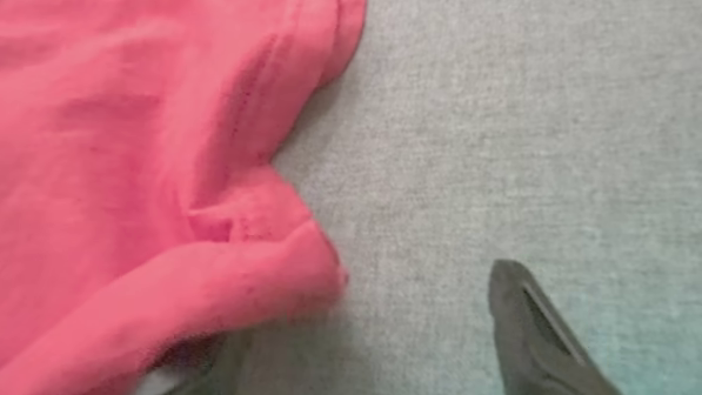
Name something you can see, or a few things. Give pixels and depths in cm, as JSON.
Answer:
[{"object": "red hem", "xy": [247, 282], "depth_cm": 9.8}]

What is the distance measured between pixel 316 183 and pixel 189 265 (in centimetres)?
5.9

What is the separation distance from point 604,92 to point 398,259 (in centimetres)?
6.9

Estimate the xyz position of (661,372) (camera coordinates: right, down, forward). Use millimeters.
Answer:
(55, 31, 99)

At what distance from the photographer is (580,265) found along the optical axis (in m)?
0.117

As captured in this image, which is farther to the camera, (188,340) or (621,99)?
(621,99)

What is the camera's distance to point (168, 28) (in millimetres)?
207

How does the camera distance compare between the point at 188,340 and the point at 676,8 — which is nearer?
the point at 188,340

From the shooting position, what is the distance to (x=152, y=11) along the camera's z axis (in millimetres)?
214

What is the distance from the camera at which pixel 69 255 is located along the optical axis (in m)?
0.147

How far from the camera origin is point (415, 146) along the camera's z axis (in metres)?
0.154

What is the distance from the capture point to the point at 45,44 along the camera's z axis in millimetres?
201

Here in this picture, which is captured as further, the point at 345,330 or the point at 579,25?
the point at 579,25

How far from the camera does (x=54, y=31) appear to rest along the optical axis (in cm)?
20.5

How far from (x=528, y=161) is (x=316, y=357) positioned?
6.8 cm

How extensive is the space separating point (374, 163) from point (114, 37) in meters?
0.110

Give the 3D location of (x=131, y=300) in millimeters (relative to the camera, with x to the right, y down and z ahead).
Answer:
(-38, 18, 101)

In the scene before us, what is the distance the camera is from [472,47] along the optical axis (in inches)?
6.95
